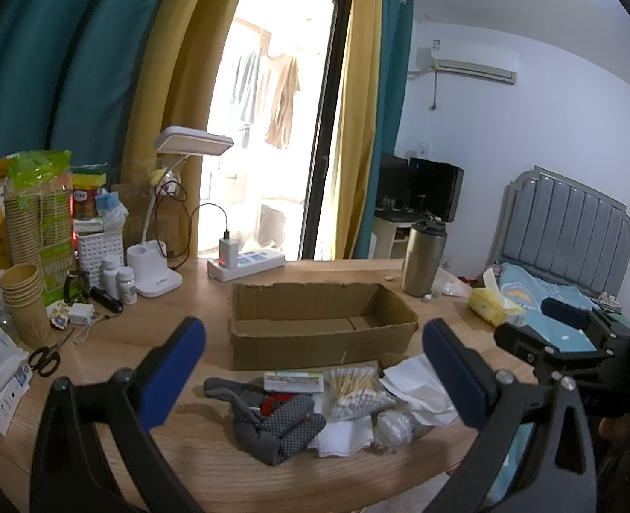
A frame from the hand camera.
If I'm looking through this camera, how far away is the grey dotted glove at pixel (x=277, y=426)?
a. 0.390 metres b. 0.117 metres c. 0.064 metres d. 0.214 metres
d
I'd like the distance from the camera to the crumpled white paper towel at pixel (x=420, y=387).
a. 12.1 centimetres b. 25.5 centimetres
b
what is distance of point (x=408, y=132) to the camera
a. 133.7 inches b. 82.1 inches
b
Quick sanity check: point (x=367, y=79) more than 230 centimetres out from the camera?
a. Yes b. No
b
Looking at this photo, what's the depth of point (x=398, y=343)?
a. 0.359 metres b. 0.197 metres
a
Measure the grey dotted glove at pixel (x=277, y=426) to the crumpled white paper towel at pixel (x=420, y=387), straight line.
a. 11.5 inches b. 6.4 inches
b
